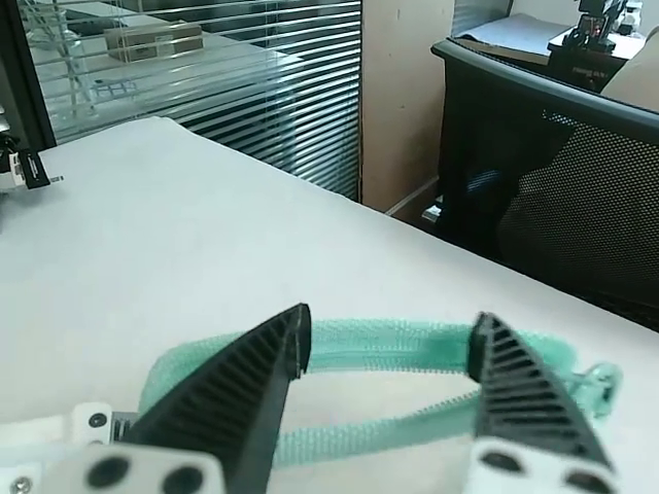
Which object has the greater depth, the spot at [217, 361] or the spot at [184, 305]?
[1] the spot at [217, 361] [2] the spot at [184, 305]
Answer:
2
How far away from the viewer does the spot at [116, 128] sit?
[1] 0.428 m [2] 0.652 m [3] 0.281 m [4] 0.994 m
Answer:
2
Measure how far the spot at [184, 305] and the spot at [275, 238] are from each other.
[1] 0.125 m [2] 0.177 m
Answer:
1
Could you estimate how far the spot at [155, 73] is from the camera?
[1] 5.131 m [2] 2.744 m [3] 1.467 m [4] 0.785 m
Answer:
4
